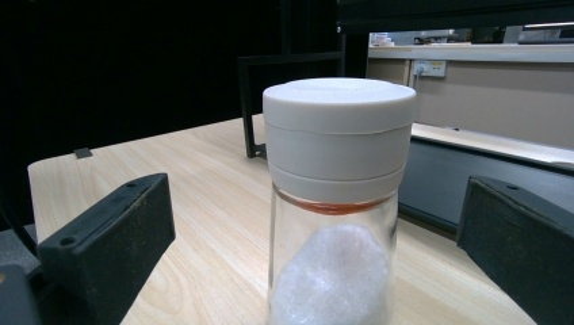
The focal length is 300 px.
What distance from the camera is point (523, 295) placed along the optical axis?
7.3 centimetres

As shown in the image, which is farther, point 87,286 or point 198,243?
point 198,243

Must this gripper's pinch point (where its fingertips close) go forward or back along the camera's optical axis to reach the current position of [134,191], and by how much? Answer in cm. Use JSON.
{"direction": "back", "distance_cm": 3.4}

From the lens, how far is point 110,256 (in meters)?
0.064

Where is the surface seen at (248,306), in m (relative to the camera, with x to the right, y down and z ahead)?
(-0.025, 0.095, 0.193)

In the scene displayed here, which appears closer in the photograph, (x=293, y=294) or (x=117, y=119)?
(x=293, y=294)

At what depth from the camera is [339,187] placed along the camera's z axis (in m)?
0.100

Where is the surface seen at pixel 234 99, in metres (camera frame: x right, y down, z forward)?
(-0.277, -0.338, 1.583)

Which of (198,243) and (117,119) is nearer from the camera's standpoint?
(198,243)

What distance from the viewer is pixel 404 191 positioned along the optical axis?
302 millimetres

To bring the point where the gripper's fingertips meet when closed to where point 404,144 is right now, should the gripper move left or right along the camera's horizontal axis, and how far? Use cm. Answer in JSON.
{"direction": "right", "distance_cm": 3.2}

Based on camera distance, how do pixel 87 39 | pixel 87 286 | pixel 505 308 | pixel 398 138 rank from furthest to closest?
pixel 87 39 > pixel 505 308 > pixel 398 138 > pixel 87 286

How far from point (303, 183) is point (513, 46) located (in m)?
1.659

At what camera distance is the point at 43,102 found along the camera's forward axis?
1.061m

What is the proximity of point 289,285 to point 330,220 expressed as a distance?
35 millimetres

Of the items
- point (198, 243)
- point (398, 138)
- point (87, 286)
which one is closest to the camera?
point (87, 286)

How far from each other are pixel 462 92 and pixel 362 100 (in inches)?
67.51

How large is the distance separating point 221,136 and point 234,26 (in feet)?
3.679

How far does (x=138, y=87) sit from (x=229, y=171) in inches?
42.42

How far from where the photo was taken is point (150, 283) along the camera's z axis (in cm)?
21.3

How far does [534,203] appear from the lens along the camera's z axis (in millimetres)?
72

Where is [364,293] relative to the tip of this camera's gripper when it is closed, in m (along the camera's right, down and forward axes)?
(0.022, 0.044, 0.002)

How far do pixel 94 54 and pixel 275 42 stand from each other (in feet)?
2.936

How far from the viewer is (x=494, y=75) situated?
139.4cm

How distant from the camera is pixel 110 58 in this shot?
45.58 inches

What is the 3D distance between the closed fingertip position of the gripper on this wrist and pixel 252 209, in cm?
20.2

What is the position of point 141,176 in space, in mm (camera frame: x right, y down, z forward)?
(-191, 19, 386)
